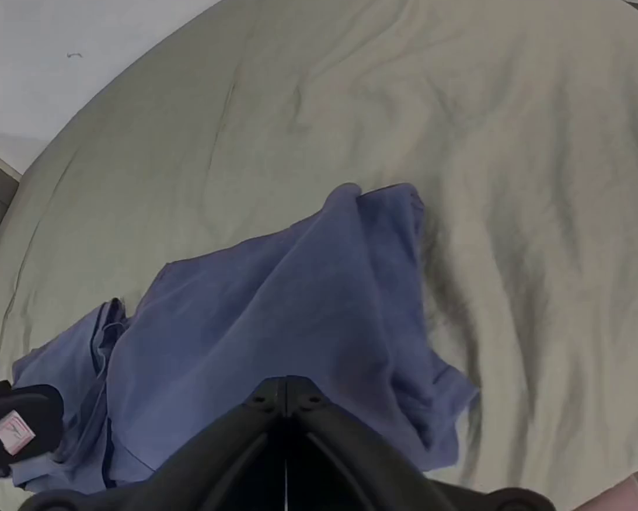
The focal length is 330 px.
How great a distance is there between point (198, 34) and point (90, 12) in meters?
0.471

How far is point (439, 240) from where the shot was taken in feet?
0.627

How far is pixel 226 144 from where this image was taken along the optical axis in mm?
325

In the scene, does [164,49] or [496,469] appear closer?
[496,469]

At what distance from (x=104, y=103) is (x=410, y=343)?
3.182 feet

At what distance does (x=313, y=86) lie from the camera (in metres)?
0.316

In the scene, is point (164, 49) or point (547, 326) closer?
point (547, 326)

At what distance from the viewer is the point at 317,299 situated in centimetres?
15.7

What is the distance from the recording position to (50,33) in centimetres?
65.3

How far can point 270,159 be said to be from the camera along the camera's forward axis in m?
0.284

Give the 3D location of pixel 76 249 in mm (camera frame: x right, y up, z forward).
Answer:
(-330, 7, 373)

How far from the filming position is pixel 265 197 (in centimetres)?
26.4

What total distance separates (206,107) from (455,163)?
329 mm

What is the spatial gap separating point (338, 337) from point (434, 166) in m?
0.139

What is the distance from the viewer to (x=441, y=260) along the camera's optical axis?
0.607 feet

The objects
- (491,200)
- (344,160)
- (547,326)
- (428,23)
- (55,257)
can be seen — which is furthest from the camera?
(55,257)

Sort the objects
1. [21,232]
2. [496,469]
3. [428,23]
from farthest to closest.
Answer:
[21,232]
[428,23]
[496,469]

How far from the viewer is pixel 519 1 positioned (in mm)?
268

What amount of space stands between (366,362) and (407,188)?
0.105 meters

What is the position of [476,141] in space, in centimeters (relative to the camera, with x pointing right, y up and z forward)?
(11.4, 7.9, 21.2)

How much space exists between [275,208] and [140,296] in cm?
14.9

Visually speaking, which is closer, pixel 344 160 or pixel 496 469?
pixel 496 469

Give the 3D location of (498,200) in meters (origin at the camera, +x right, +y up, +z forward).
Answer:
(0.112, 0.033, 0.187)
